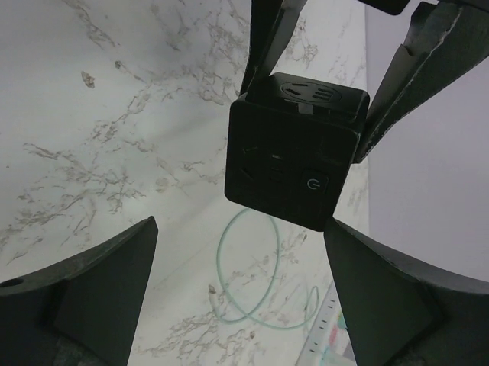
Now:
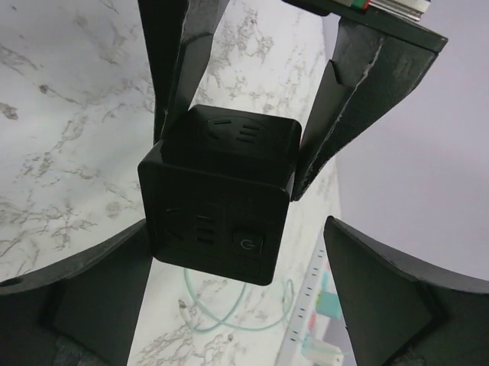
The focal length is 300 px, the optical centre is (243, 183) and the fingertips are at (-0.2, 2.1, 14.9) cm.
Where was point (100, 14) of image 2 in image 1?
[171, 5]
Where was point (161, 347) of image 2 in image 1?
[188, 328]
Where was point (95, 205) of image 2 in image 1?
[147, 177]
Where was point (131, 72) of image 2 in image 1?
[190, 60]
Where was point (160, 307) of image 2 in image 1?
[190, 289]
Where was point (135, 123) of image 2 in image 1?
[189, 108]
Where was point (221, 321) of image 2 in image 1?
[247, 314]
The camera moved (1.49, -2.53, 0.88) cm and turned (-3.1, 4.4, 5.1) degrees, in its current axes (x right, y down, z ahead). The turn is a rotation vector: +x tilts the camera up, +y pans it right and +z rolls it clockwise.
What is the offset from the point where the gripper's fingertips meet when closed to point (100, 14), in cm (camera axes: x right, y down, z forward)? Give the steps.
Match in image 1: (171, 5)
Lens distortion: small
Corrected for the turn = (171, 5) rotated by (3.1, -4.4, -5.1) degrees = (126, -14)
Parallax in y = -14 - 14 = -28 px
Pixels from centre = -14 - 183 = -197 px
Depth = (focal length * move down - pixels from centre * move ahead) / parallax = (300 * (-2.53) - (-197) * 0.88) / (-28) = (-759 - (-173.36)) / (-28) = -585.64 / (-28) = 20.9 cm
Right of the camera: about -10.1 cm
Down from the camera: about -12.0 cm
Offset = (right, down, depth) - fingertips = (-10.1, -12.0, 20.9) - (-0.2, 2.1, 14.9) = (-9.9, -14.1, 6.0) cm
Between the fingers? no
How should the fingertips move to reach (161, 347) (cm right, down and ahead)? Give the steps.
Match in image 1: (188, 328)
Lens distortion: small
Corrected for the turn = (188, 328) rotated by (3.1, -4.4, -5.1) degrees = (178, 316)
Parallax in y = 316 - 347 = -31 px
Pixels from centre = 316 - 183 = 133 px
Depth = (focal length * move down - pixels from centre * move ahead) / parallax = (300 * (-2.53) - 133 * 0.88) / (-31) = (-759 - 117.04) / (-31) = -876.04 / (-31) = 28.3 cm
Right of the camera: about -7.8 cm
Down from the camera: about 15.7 cm
Offset = (right, down, depth) - fingertips = (-7.8, 15.7, 28.3) - (-0.2, 2.1, 14.9) = (-7.6, 13.6, 13.4) cm
Between the fingers? no
